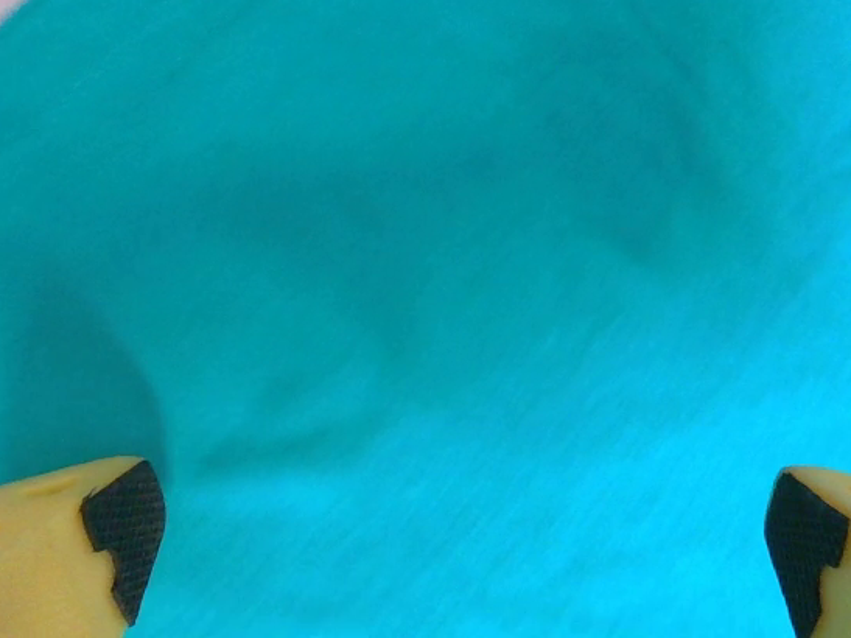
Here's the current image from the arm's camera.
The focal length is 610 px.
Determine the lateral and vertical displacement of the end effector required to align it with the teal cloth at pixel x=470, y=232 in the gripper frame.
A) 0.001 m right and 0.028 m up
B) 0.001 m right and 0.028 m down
A
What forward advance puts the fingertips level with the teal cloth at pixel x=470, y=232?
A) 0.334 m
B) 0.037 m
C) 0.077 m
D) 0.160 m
B
